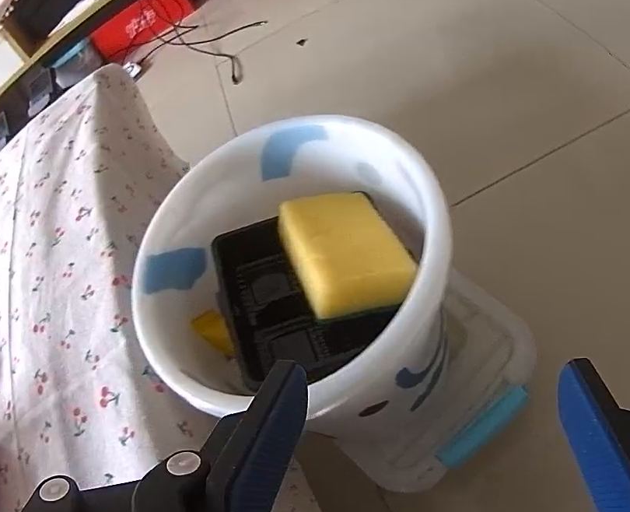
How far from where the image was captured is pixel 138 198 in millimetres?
384

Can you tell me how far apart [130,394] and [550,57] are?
0.723 metres

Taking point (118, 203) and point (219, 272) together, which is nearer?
point (219, 272)

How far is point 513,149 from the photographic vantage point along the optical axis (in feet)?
1.925

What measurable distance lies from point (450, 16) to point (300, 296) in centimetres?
69.8

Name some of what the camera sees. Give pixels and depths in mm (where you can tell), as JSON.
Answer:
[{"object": "yellow sponge", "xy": [345, 257], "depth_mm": 273}, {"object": "white bucket", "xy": [431, 320]}, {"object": "blue latch", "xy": [485, 430], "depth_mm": 340}, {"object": "black plastic tray", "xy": [267, 313], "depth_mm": 301}]

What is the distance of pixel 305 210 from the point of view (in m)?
0.307

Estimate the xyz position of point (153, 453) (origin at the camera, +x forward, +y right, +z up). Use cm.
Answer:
(22.0, -8.6, -9.7)

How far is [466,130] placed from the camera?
2.070 ft

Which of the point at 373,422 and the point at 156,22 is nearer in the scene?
the point at 373,422

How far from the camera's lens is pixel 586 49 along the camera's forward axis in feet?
2.038

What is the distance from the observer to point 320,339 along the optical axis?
28.0 cm

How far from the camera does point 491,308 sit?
384 millimetres

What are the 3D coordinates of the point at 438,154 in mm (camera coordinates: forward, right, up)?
(628, 165, 139)

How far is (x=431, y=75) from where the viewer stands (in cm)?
70.7

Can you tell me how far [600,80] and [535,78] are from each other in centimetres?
10.1

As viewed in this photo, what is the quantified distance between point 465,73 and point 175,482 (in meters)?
0.734

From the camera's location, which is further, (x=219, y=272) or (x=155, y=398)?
(x=219, y=272)
